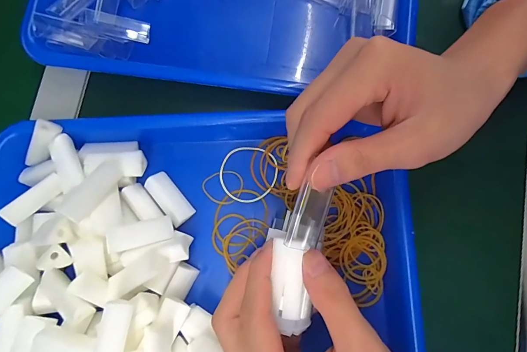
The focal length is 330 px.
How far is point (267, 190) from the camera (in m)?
0.280
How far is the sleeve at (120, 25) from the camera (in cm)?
29.5
